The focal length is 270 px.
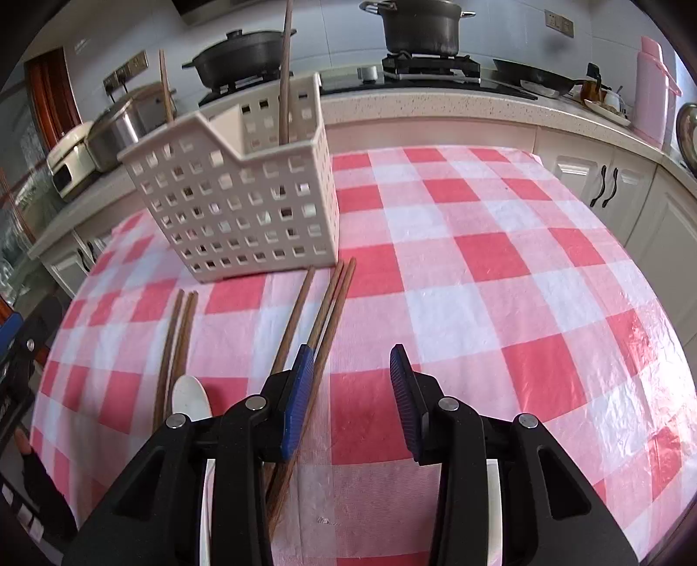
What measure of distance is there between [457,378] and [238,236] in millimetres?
183

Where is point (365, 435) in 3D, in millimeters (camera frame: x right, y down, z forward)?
(8, 81, 132)

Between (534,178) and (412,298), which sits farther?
(534,178)

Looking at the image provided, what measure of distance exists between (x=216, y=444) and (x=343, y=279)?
6.30 inches

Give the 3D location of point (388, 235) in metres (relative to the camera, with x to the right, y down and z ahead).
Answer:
(0.034, -0.047, 0.240)

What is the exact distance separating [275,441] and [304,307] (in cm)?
13.9

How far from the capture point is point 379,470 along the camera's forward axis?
0.12m

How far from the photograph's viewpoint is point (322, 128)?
173 millimetres

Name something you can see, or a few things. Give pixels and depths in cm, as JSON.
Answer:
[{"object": "white spoon", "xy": [189, 398], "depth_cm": 13.4}, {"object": "cream perforated basket", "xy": [243, 209], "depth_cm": 17.3}]

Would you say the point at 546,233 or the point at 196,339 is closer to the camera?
the point at 196,339

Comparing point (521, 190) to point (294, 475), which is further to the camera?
point (521, 190)

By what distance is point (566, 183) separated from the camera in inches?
17.12

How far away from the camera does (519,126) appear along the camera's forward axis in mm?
344

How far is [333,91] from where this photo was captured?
1.215 ft

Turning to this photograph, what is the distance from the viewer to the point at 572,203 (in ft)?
0.82

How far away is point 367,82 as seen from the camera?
387 mm

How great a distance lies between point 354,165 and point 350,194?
0.275ft

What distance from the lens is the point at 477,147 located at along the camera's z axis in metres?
0.37
